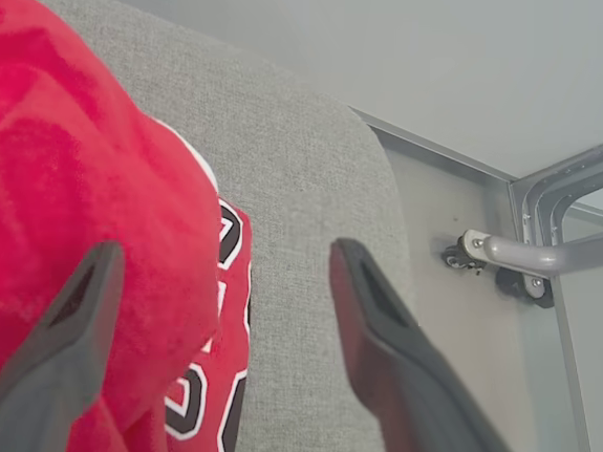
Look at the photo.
How far away from the viewer does the surface at (294, 7) sit?
A: 120.0 centimetres B: 57.3 centimetres

B

between the surface at (418, 105) and the surface at (578, 192) which is further from camera
A: the surface at (578, 192) B: the surface at (418, 105)

A

What is the Euclidean distance between the surface at (294, 7) and the surface at (556, 130)?
A: 41.5 centimetres B: 19.0 centimetres

A

Which is nearer to the camera, would you say: the surface at (370, 381) or the surface at (284, 18)?
A: the surface at (284, 18) B: the surface at (370, 381)

B

Could you estimate how far the surface at (556, 130) is from the camera?
A: 181.2 centimetres B: 279.7 centimetres C: 117.4 centimetres D: 76.1 centimetres

D

camera to the surface at (354, 15) distance pls
A: 120.2 centimetres B: 40.3 centimetres C: 83.5 centimetres D: 58.1 centimetres

D

